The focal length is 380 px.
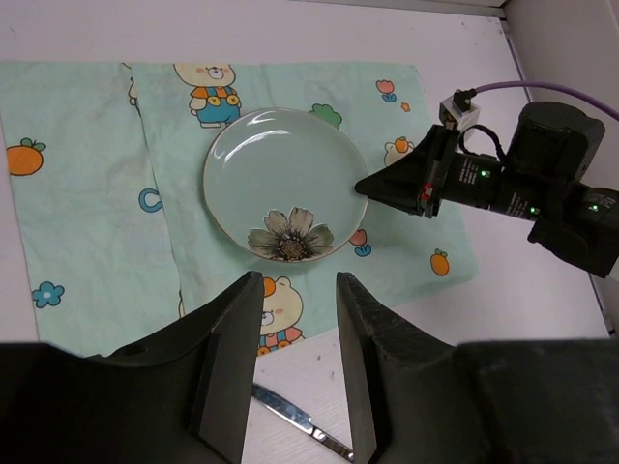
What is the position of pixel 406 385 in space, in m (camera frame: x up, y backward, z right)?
(-0.019, -0.048, 0.012)

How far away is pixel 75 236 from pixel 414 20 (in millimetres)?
614

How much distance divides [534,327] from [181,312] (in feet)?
1.795

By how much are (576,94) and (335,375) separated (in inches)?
18.19

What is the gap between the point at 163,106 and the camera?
43.4 centimetres

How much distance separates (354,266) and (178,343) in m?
0.425

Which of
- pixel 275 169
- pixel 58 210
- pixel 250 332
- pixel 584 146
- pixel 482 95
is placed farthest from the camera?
pixel 482 95

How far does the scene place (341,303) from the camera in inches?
4.79

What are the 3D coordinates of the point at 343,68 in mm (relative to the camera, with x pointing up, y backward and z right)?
(250, -555, 47)

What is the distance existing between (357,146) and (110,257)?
1.127 ft

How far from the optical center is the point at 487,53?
0.704m

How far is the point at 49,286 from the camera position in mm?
357

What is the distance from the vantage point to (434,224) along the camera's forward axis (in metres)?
0.565

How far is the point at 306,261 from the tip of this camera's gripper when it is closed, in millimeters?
299

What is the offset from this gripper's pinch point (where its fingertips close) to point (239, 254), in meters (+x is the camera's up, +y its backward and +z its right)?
(-0.004, -0.286, -0.078)

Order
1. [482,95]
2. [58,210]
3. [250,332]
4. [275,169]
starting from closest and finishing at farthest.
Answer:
[250,332]
[58,210]
[275,169]
[482,95]

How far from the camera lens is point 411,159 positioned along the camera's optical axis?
17.59 inches

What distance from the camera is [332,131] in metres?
0.508

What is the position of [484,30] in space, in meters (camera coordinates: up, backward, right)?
(0.395, -0.714, 0.328)

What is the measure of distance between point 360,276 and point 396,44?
0.390m

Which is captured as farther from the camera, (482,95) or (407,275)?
(482,95)

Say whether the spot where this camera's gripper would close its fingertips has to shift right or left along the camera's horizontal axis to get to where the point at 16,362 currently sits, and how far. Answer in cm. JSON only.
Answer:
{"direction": "left", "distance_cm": 2.0}

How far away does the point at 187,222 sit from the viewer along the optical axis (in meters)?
0.419

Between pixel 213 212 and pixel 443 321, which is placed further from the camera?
pixel 443 321

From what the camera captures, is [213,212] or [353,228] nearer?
[213,212]

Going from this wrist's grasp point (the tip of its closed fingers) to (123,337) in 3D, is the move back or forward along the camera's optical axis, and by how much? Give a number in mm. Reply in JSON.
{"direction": "forward", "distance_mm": 223}

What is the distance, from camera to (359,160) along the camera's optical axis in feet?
1.700
